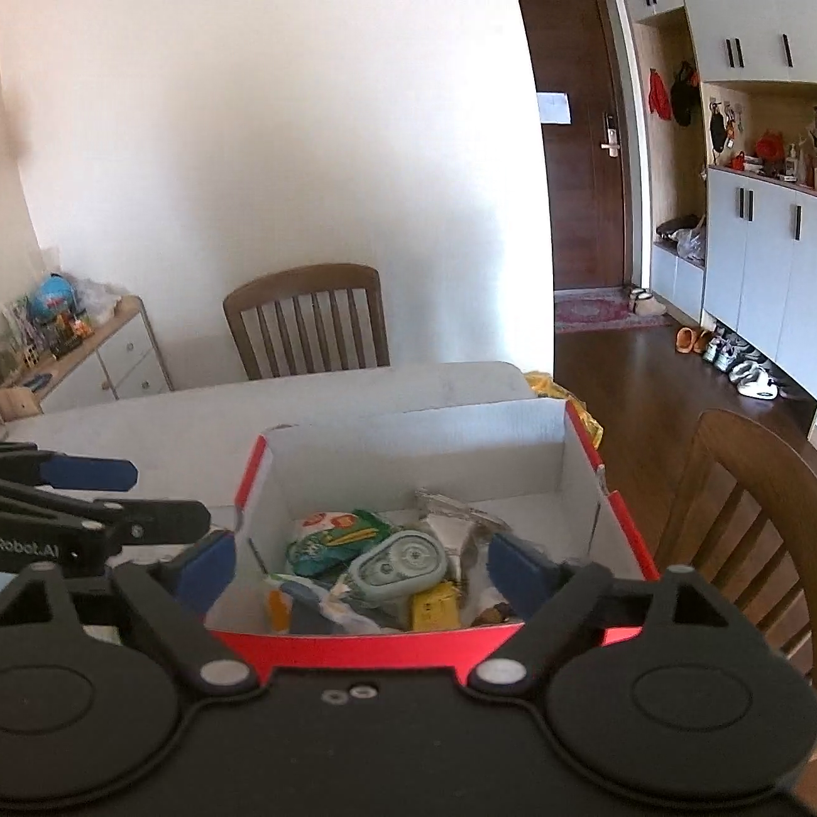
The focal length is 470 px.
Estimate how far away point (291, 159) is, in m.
1.12
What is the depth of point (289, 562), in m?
0.42
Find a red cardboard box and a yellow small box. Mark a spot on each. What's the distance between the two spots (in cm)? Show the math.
Red cardboard box: at (619, 528), depth: about 26.3 cm
Yellow small box: at (433, 607), depth: about 30.4 cm
Gap in the image plane: about 12.9 cm
Depth gap = 30.4 - 26.3 = 4.1 cm
Distance = sqrt(gap in the image plane^2 + depth gap^2) = sqrt(12.9^2 + 4.1^2) = 13.5 cm
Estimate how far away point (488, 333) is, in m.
1.39
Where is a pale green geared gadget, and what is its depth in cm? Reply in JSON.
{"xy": [400, 563], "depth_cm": 33.2}
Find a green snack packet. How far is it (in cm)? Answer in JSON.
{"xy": [337, 533], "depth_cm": 38.7}
